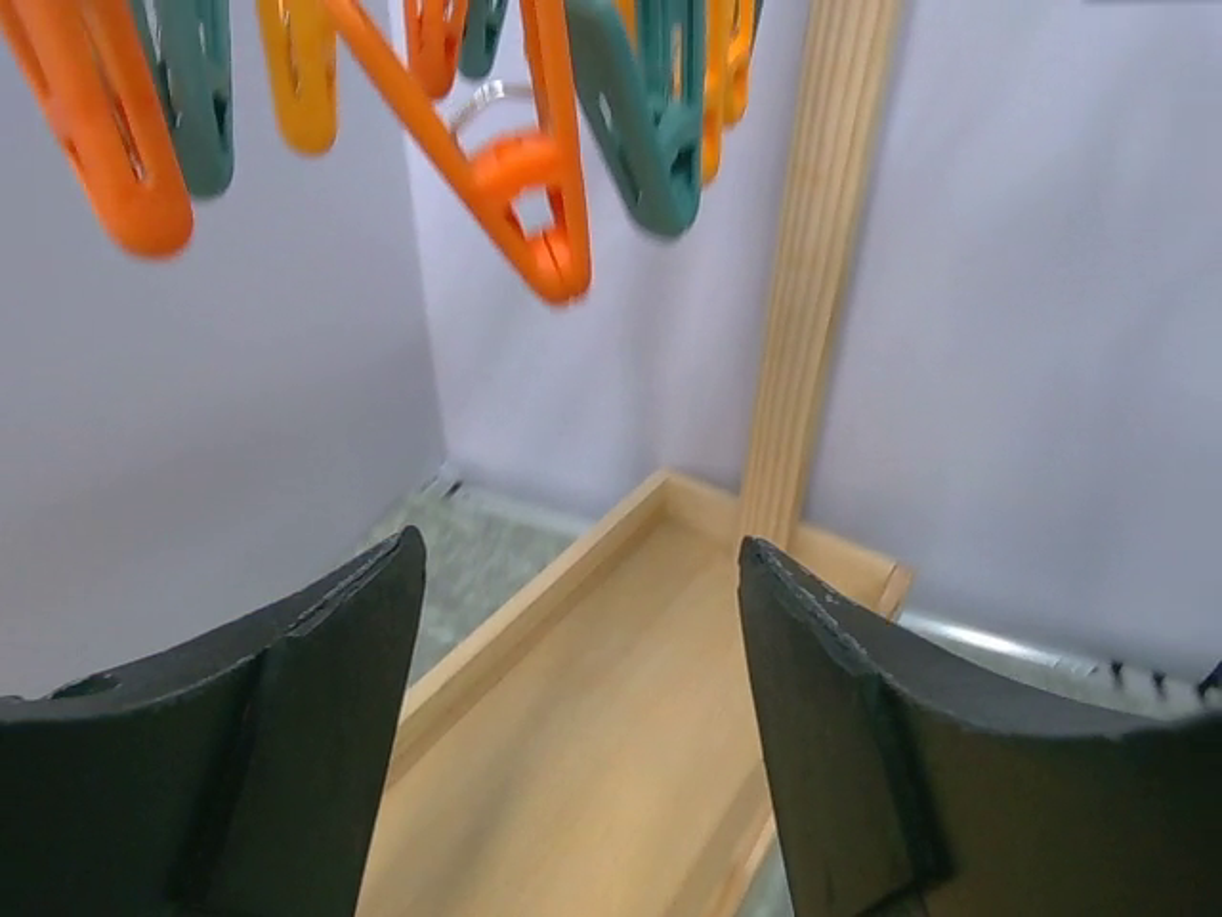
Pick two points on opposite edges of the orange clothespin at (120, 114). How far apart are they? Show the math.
True size ~ 1.7 cm
Edges: (57, 137), (161, 101)
Size in the image = sqrt((161 - 57)**2 + (137 - 101)**2) = 110 px
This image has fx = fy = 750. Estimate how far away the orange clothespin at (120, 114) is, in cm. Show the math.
Distance from the camera = focal length * true size / size in the image = 750 * 1.7 / 110 = 11.6 cm
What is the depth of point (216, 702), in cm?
7.3
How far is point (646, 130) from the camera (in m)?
0.135
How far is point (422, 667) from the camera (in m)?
0.561
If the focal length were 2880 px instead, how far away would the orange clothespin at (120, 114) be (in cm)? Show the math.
Distance from the camera = focal length * true size / size in the image = 2880 * 1.7 / 110 = 44.5 cm
